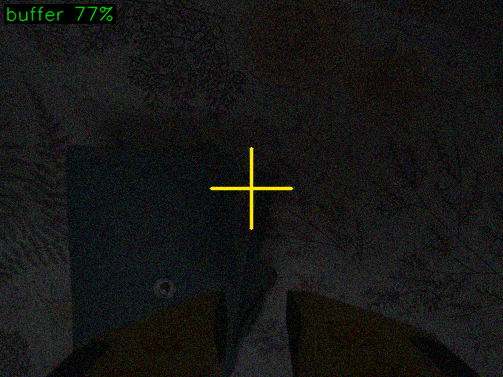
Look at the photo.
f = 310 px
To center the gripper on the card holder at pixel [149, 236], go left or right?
Left, that's it.
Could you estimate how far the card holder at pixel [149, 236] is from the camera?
I'd say 11.3 centimeters.
